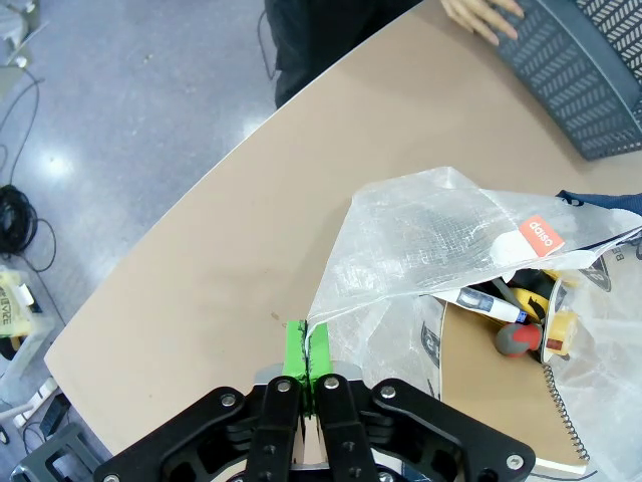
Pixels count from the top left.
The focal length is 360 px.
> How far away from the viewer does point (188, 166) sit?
1.34 metres
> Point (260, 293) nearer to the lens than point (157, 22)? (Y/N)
Y
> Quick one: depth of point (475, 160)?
0.37 metres
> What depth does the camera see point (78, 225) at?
1.36 metres
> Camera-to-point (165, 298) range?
0.38 metres
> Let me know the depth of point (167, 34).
1.36 metres
